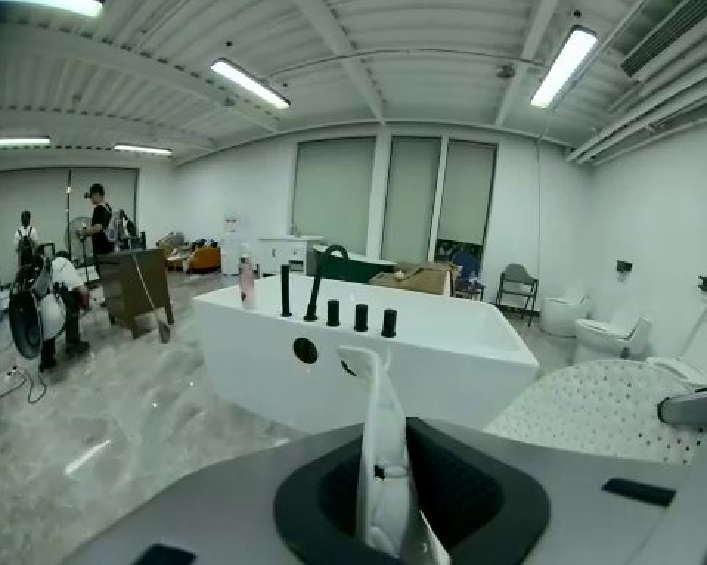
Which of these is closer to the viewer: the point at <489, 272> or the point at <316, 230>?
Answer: the point at <489, 272>
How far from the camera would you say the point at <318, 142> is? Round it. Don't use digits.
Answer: three hundred ninety-one centimetres
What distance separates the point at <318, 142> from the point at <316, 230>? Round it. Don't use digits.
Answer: one hundred sixty-six centimetres
